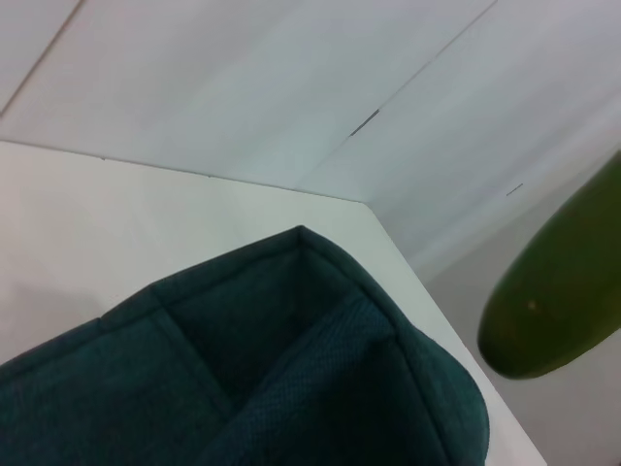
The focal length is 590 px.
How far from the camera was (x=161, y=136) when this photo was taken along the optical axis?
0.506 m

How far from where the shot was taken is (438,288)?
180.9cm

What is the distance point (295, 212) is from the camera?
0.715m

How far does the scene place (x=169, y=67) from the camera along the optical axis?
1.435 feet

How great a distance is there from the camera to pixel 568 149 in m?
1.283

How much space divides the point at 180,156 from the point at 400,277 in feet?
1.330

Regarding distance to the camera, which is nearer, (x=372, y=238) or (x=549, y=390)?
(x=372, y=238)

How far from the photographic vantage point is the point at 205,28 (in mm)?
421

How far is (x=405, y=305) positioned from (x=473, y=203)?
562 millimetres

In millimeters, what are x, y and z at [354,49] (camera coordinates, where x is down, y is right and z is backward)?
(-169, 46, -538)

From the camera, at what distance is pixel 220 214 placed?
58.1cm

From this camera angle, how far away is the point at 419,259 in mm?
1495

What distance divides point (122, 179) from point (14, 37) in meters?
0.164

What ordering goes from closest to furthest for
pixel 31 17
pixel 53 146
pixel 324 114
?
1. pixel 31 17
2. pixel 53 146
3. pixel 324 114

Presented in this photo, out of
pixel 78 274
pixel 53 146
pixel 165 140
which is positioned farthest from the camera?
pixel 165 140

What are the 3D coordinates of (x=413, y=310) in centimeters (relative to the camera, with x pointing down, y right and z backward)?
(10.1, 14.9, -80.1)

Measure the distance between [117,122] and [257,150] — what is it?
175 mm

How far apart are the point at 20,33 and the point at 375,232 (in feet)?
1.978

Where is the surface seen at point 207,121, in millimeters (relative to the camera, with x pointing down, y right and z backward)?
(-100, -85, -520)

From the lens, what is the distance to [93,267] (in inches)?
16.13

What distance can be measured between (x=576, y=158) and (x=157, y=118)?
121.0 cm

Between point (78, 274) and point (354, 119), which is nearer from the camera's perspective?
point (78, 274)

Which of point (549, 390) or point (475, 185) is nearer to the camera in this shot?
point (475, 185)
